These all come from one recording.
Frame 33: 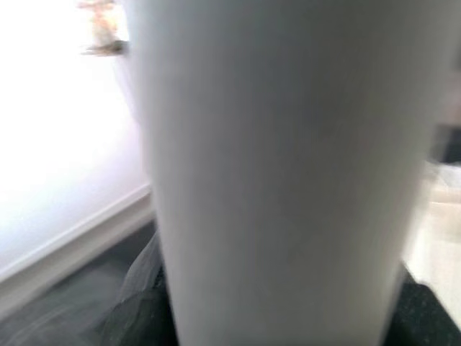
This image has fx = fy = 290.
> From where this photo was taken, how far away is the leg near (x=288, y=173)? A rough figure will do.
I'd say 4 centimetres.
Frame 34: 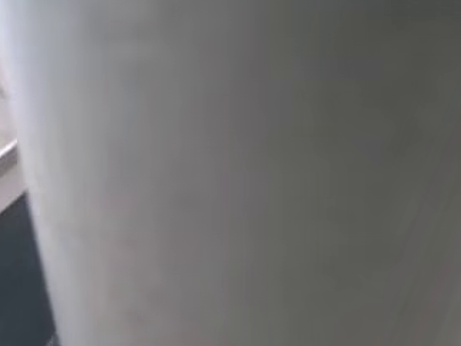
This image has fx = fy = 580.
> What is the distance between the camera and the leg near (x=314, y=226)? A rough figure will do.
Estimated at 4 centimetres.
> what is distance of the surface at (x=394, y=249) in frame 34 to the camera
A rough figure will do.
The depth is 5 centimetres.
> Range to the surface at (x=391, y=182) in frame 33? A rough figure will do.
The depth is 5 centimetres.
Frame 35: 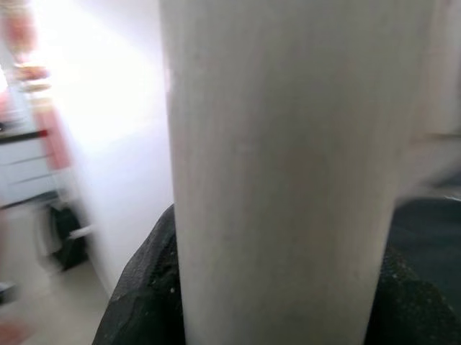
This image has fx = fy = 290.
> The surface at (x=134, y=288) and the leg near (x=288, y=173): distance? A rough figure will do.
The distance is about 4 centimetres.
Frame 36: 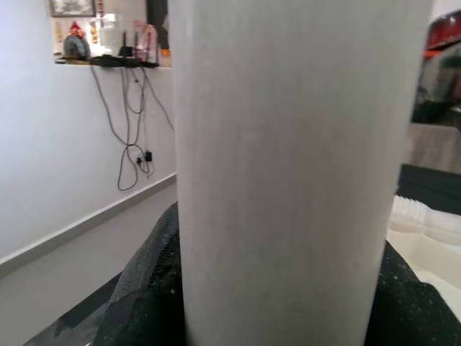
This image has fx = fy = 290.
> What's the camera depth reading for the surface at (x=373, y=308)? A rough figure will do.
Around 6 centimetres.
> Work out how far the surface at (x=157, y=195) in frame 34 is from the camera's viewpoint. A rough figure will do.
5 centimetres or so.
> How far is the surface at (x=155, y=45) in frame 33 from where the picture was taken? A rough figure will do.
The camera is 4 centimetres from the surface at (x=155, y=45) in frame 33.
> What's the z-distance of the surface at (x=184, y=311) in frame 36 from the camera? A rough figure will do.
The depth is 6 centimetres.
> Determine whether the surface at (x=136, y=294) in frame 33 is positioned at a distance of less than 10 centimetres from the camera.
Yes
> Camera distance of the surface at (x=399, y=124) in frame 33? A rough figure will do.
Its depth is about 4 centimetres.
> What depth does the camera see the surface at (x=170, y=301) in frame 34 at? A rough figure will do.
About 5 centimetres.
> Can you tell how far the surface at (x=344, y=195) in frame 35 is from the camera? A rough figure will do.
Somewhere near 5 centimetres.
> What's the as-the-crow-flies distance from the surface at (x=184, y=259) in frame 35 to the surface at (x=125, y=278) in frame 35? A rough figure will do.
About 2 centimetres apart.
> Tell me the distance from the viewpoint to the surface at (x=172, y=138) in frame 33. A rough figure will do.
Its depth is about 5 centimetres.
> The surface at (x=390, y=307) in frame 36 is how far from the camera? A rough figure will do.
About 6 centimetres.
